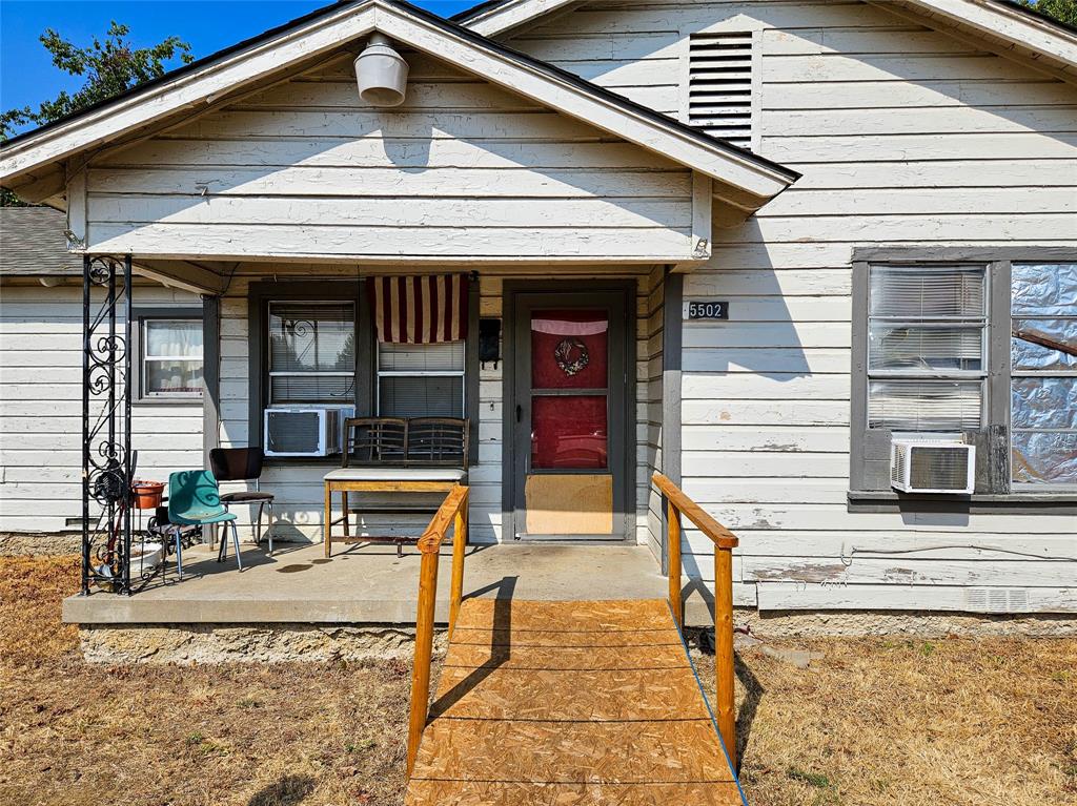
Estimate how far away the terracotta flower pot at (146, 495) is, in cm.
587.9
